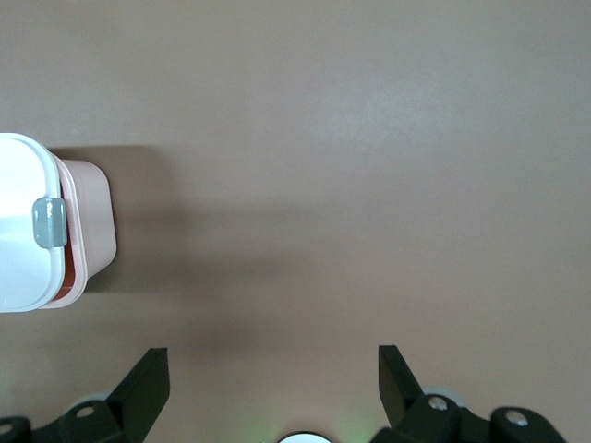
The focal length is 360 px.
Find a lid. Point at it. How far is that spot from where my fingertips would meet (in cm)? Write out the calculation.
Where the fingertips would meet: at (274, 353), depth ≈ 16.4 cm
Lid: at (33, 235), depth ≈ 48.9 cm
Forward = object depth − fingertip depth = 48.9 − 16.4 = 32.5 cm
Right of the fingertips ≈ -35.4 cm
Down from the fingertips ≈ -4.2 cm
Distance = √(forward² + right² + down²) = √(32.5² + (-35.4)² + (-4.2)²) = 48.2 cm
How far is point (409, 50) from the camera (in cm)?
56.6
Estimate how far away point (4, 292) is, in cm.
51.1
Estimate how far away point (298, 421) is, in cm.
70.3
